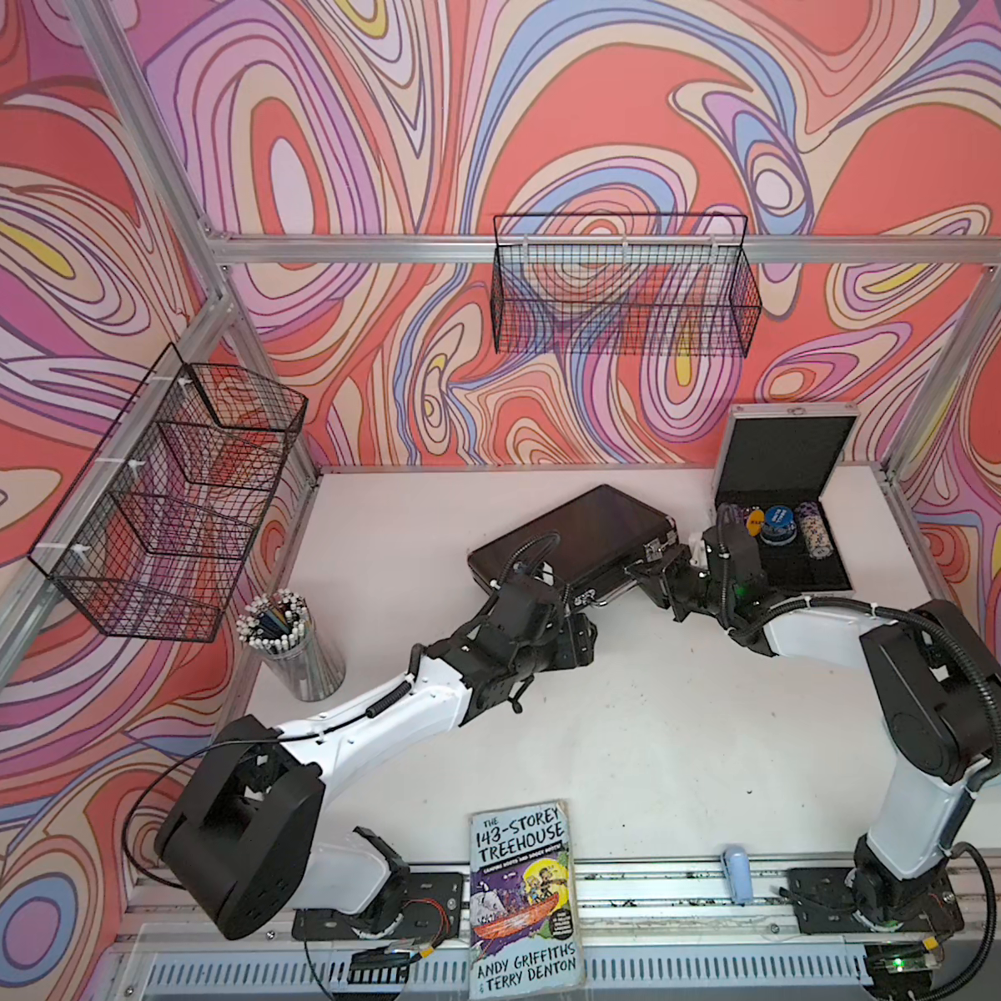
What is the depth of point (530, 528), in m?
1.060
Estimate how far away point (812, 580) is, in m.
1.019
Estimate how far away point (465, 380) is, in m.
1.106
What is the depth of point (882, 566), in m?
1.083
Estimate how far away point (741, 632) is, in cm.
72.8
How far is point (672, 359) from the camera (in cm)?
109.1
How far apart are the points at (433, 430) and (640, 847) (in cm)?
80.7
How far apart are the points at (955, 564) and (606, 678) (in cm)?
66.8
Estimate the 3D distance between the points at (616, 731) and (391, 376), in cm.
71.9
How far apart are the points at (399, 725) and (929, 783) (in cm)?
46.0
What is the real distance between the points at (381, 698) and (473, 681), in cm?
10.1
